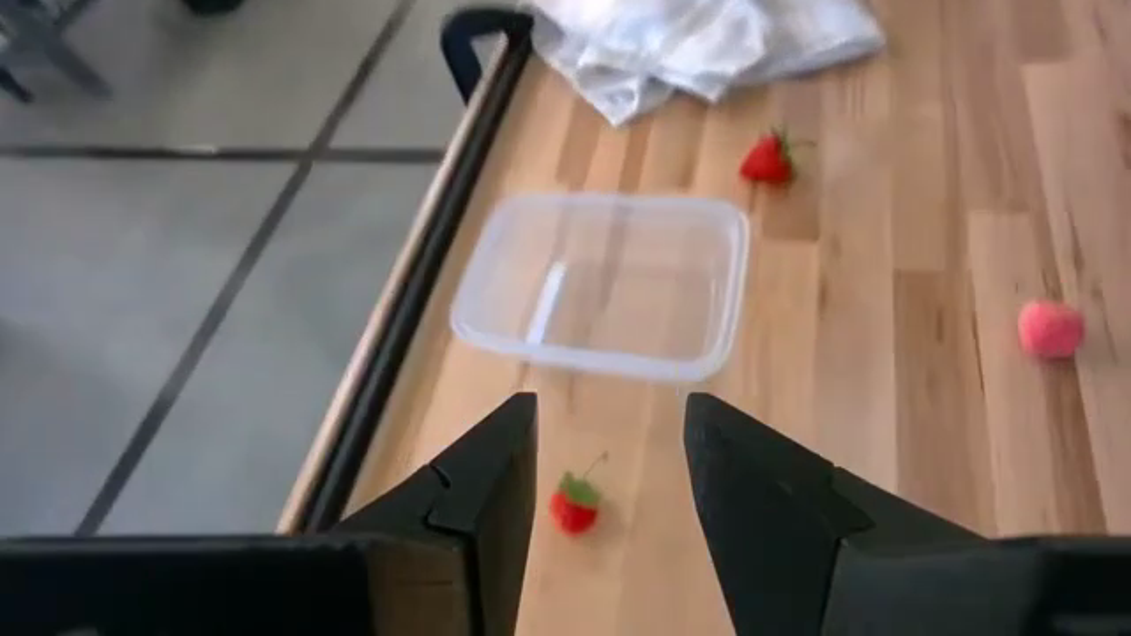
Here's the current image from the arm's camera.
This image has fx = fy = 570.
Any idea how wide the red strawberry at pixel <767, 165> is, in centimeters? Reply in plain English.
A grasp on the red strawberry at pixel <767, 165> requires a jaw opening of about 3.6 cm.

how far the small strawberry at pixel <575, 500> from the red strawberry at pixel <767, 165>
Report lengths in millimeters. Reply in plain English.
The straight-line distance between the small strawberry at pixel <575, 500> and the red strawberry at pixel <767, 165> is 273 mm.

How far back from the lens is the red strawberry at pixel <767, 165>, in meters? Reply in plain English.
The distance from the camera to the red strawberry at pixel <767, 165> is 0.415 m.

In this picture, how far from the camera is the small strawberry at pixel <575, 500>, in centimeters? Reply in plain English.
The small strawberry at pixel <575, 500> sits 32.3 cm from the camera.

